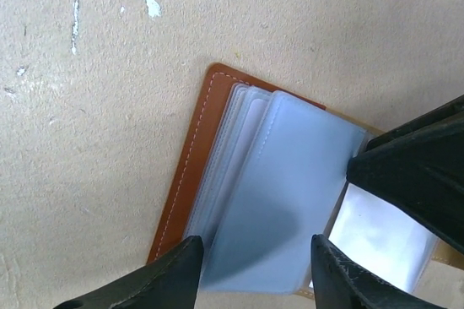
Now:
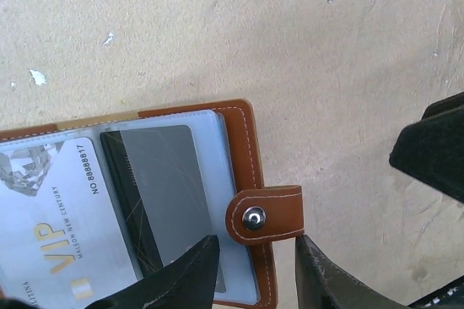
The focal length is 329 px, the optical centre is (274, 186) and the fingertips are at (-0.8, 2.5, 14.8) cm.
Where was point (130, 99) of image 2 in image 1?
[245, 53]
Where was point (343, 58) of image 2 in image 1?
[460, 52]
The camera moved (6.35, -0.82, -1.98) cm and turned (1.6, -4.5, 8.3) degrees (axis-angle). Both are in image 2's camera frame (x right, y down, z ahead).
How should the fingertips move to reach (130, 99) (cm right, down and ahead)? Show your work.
Match in image 1: (245, 53)
Lens distortion: small
Without the rotation = (245, 53) rotated by (-1.6, 4.5, -8.3) degrees = (253, 68)
Disparity in x = 253 - 130 = 123 px
Pixels from centre = 253 - 274 = -21 px
Depth = (focal length · move right - pixels from centre · move ahead) / disparity = (329 · 6.35 - (-21) · (-1.98)) / 123 = (2089.15 - 41.58) / 123 = 2047.57 / 123 = 16.6 cm
Right of the camera = (x - centre x) · depth / focal length = (130 - 274) · 16.6 / 329 = -7.3 cm
Down from the camera = (y - centre y) · depth / focal length = (99 - 186) · 16.6 / 329 = -4.4 cm
From the fingertips = (right, down, depth) - fingertips = (-7.3, -4.4, 16.6) - (-0.8, 2.5, 14.8) = (-6.5, -6.9, 1.8) cm
Would closing now pinch that exact spot? no
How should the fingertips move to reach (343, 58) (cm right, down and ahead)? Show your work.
Match in image 1: (460, 52)
Lens distortion: small
Without the rotation = (460, 52) rotated by (-1.6, 4.5, -8.3) degrees = (471, 29)
Disparity in x = 471 - 343 = 128 px
Pixels from centre = 471 - 274 = 197 px
Depth = (focal length · move right - pixels from centre · move ahead) / disparity = (329 · 6.35 - 197 · (-1.98)) / 128 = (2089.15 - (-390.06)) / 128 = 2479.21 / 128 = 19.4 cm
Right of the camera = (x - centre x) · depth / focal length = (343 - 274) · 19.4 / 329 = 4.1 cm
Down from the camera = (y - centre y) · depth / focal length = (58 - 186) · 19.4 / 329 = -7.5 cm
From the fingertips = (right, down, depth) - fingertips = (4.1, -7.5, 19.4) - (-0.8, 2.5, 14.8) = (4.9, -10.0, 4.6) cm
Would closing now pinch that exact spot? no
